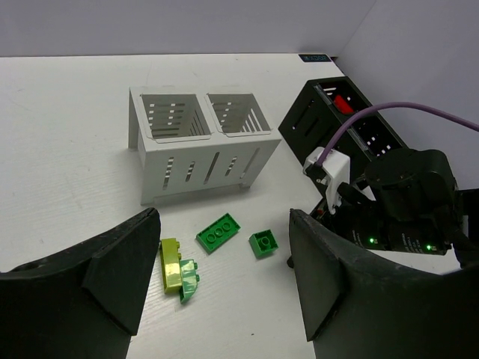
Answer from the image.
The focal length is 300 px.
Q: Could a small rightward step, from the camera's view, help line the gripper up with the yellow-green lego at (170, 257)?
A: no
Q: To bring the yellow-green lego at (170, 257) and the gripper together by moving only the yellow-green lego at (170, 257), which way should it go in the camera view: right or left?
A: right
